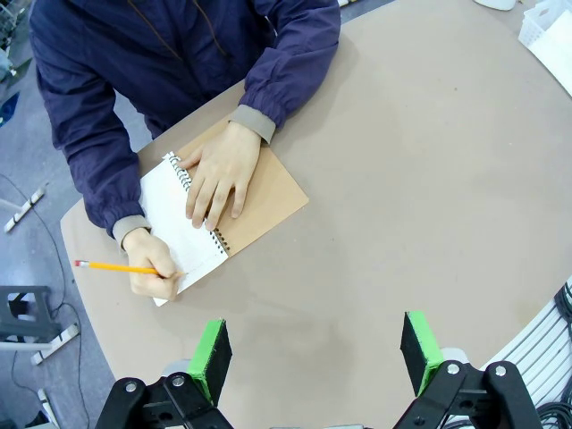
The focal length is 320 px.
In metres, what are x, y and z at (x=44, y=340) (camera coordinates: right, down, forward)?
(-1.434, 0.720, 1.444)

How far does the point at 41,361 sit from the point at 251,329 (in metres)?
1.889

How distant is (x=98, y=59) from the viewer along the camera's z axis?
0.398m

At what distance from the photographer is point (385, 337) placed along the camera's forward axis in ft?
1.299

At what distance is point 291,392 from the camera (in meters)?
0.399

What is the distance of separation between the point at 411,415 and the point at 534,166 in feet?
1.700

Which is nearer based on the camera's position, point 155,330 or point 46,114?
point 155,330

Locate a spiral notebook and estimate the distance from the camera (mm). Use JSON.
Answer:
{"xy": [267, 197], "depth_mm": 473}

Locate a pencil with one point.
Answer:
[116, 267]

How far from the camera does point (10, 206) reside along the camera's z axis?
1611 mm

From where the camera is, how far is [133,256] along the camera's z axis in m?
0.428

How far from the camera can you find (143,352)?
1.469 ft

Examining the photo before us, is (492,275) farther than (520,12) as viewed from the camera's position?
No

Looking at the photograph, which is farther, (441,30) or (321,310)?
(441,30)

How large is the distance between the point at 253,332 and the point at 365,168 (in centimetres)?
28.2

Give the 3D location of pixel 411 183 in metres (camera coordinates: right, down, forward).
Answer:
(0.181, -0.051, 0.441)

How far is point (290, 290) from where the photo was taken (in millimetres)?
435

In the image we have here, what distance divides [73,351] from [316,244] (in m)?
1.693

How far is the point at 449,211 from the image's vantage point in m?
0.421
